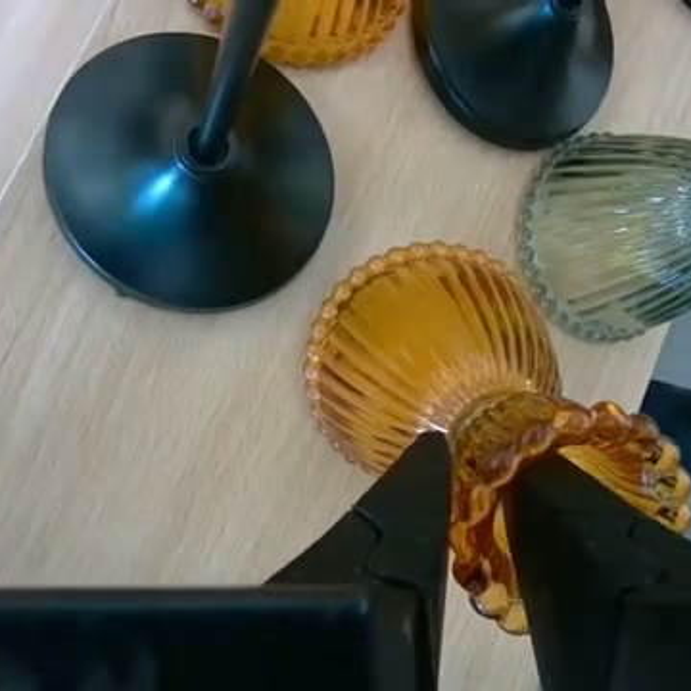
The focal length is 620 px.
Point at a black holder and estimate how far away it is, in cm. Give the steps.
Pixel: (187, 162)
Edges: (143, 37), (234, 306)
Size in pixels = sqrt((234 - 143)**2 + (306 - 37)**2) = 284 px
True size ~ 6.5 cm
Depth = focal length * true size / size in pixels = 620 * 6.5 / 284 = 14.2 cm
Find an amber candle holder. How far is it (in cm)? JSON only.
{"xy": [323, 29], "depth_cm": 16.5}
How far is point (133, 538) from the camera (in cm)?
15.4
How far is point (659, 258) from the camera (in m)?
0.17
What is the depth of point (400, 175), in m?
0.18
